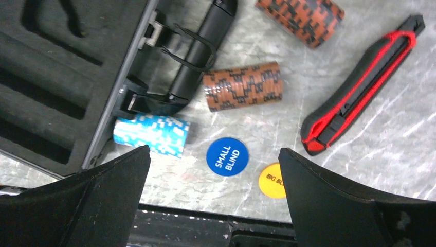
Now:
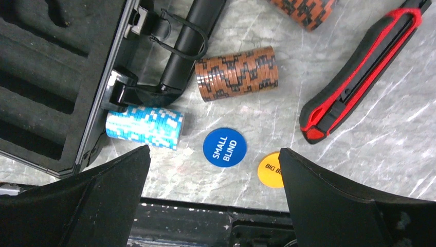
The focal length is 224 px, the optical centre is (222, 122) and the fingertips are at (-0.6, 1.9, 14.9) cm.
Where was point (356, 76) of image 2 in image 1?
[355, 92]
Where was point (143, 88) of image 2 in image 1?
[152, 96]
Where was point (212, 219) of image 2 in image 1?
[211, 228]
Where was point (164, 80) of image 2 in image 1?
[173, 90]
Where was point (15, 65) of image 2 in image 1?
[29, 71]
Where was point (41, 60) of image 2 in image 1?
[55, 68]
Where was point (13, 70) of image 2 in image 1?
[26, 75]
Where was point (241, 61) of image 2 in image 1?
[247, 74]
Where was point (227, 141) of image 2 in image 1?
[230, 151]
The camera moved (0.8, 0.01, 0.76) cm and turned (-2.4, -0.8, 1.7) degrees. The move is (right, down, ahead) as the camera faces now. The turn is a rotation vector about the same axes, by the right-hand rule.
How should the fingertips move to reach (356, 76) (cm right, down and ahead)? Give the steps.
Match in image 1: (355, 92)
Lens distortion: small
With the camera's turn undone = (355, 92) rotated by (2.4, 0.8, -1.7) degrees = (359, 78)
Parallax in x = 359 - 356 = 3 px, too small to triangulate
Estimated depth: about 21.1 cm
Right of the camera: about 12.8 cm
Down from the camera: about -4.3 cm
From the fingertips = (right, down, depth) - fingertips = (12.8, -4.3, 21.1) - (-0.6, 1.9, 14.9) = (13.4, -6.2, 6.2) cm
If I closed now, would that point be between the fingertips? no
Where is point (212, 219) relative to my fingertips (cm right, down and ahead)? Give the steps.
Match in image 1: (211, 228)
Lens distortion: small
With the camera's turn undone = (211, 228) rotated by (2.4, 0.8, -1.7) degrees = (217, 217)
Parallax in x = 217 - 212 = 5 px, too small to triangulate
Estimated depth: about 29.3 cm
Right of the camera = (x - centre x) * depth / focal length = (212 - 222) * 29.3 / 224 = -1.3 cm
Down from the camera = (y - centre y) * depth / focal length = (219 - 122) * 29.3 / 224 = 12.7 cm
From the fingertips = (right, down, depth) - fingertips = (-1.3, 12.7, 29.3) - (-0.6, 1.9, 14.9) = (-0.7, 10.8, 14.4) cm
If I closed now, would that point be between the fingertips? no
